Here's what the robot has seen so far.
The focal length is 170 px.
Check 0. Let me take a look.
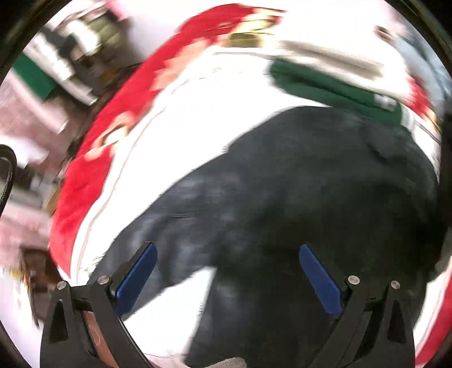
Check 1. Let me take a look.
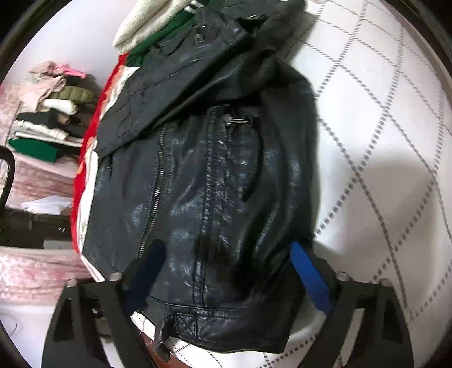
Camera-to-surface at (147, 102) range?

The camera sees the surface at (147, 102) at a depth of 21.1 cm.

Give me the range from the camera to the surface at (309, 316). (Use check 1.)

Along the camera's viewing axis, the surface at (309, 316) is 9.4 cm out.

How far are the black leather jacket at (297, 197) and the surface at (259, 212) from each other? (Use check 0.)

Taking depth into account, the black leather jacket at (297, 197) and the surface at (259, 212) are 5.7 cm apart.

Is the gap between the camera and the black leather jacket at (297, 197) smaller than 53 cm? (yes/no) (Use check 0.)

Yes

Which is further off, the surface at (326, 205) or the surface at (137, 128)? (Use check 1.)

Between the surface at (326, 205) and the surface at (137, 128), the greater distance from the camera belongs to the surface at (137, 128).

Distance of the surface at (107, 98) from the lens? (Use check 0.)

The camera is separated from the surface at (107, 98) by 108.7 cm.

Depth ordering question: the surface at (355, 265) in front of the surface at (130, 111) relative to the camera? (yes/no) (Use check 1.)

Yes

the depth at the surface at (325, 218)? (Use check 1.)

The estimated depth of the surface at (325, 218) from the camera is 10.3 cm.

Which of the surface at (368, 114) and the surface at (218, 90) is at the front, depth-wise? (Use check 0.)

In the comparison between the surface at (368, 114) and the surface at (218, 90), the closer to the camera is the surface at (368, 114).

